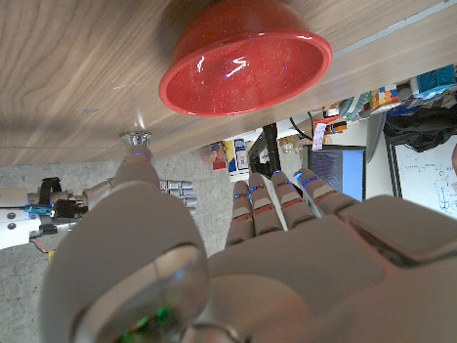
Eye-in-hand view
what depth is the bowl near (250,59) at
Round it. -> Roughly 25 centimeters
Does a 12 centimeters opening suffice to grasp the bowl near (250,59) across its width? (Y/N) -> N
